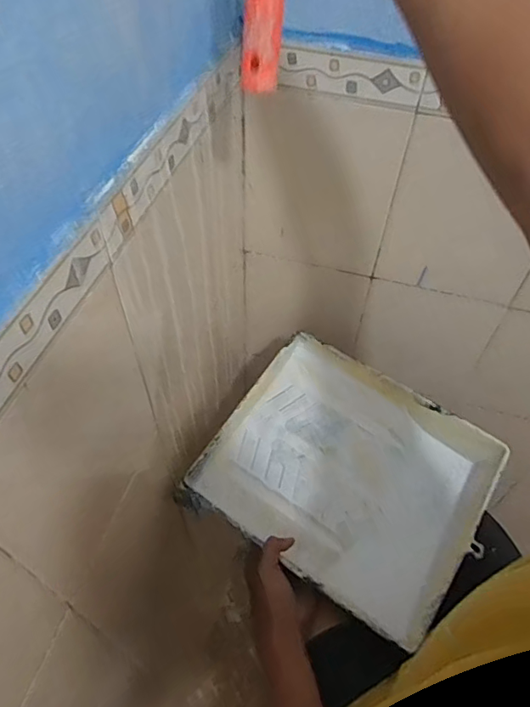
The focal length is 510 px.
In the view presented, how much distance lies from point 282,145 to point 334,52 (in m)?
0.121

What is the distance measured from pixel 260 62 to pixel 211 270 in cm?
29.7

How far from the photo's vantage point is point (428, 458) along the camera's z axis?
724 mm

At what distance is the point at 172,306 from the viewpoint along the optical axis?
0.537 metres

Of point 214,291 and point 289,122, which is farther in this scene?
point 214,291

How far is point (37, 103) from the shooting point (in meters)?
0.286

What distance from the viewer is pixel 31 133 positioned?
0.286m

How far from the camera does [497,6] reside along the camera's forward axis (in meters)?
0.278

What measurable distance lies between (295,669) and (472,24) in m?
0.607

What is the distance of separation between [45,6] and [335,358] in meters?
0.574

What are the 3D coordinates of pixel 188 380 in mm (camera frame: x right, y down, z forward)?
(-100, 35, 669)

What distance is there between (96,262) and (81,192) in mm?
50

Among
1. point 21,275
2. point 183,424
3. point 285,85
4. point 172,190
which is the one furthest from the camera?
point 183,424

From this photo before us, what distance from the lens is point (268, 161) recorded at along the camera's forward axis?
0.654 meters

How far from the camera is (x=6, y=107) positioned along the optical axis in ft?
0.865

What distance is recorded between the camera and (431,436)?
0.737 metres

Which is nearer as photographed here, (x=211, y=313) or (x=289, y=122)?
(x=289, y=122)

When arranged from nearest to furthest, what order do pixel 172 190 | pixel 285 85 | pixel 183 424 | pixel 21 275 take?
pixel 21 275
pixel 172 190
pixel 285 85
pixel 183 424

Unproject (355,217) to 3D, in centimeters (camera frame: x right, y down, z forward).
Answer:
(12.3, -18.5, 69.6)

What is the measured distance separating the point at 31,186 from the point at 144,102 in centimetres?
15.0

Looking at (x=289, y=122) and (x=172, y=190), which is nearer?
(x=172, y=190)

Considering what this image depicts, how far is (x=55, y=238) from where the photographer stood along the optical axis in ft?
1.072

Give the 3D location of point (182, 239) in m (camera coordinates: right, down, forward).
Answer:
(-0.085, -0.118, 0.526)
